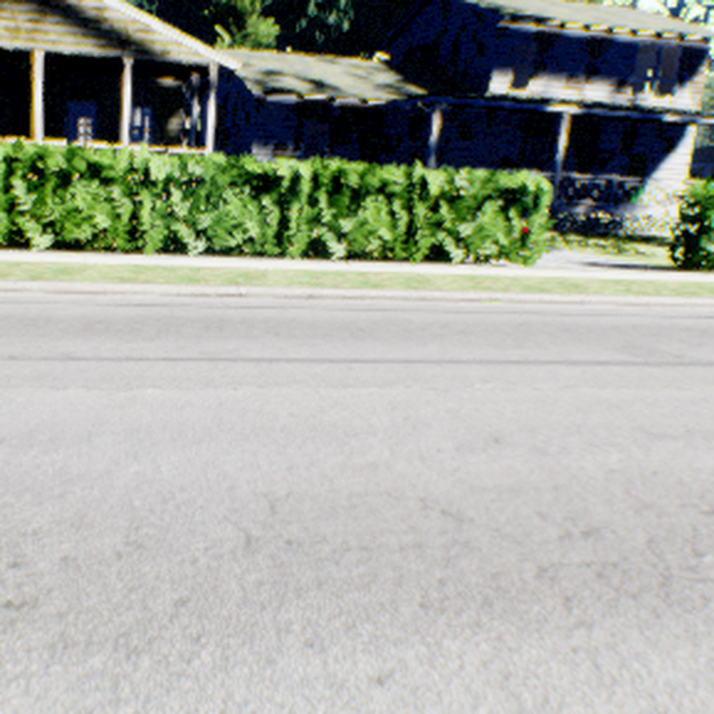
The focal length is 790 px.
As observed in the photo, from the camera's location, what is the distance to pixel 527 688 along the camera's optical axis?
2.86 meters

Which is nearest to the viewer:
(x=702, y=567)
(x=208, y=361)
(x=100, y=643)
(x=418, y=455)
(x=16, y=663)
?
(x=16, y=663)

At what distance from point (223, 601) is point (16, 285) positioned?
24.2 feet

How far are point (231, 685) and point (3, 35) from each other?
21.9m

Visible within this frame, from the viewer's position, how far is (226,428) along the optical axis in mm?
5050

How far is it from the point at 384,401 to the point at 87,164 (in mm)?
8649

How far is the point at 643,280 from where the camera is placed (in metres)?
15.3

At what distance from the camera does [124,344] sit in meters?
7.02

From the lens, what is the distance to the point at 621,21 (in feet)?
120

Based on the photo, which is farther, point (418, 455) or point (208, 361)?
point (208, 361)

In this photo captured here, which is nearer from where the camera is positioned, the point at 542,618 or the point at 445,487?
the point at 542,618

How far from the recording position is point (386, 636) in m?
3.02

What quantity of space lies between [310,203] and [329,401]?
9.07 metres

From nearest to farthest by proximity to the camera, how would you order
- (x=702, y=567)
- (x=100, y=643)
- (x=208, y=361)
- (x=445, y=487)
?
(x=100, y=643) → (x=702, y=567) → (x=445, y=487) → (x=208, y=361)

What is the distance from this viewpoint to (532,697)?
9.22 feet

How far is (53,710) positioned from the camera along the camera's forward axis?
231 centimetres

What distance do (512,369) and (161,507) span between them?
455 centimetres

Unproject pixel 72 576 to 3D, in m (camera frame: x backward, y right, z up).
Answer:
(-3.05, -1.15, -0.88)

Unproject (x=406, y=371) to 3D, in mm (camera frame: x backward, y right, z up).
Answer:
(-7120, 362, -114)

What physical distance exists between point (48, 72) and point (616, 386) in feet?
77.7

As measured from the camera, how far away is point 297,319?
909 centimetres

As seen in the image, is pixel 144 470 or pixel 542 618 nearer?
pixel 542 618

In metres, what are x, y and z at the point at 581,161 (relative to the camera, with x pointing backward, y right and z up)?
(-36.84, 9.28, 8.57)
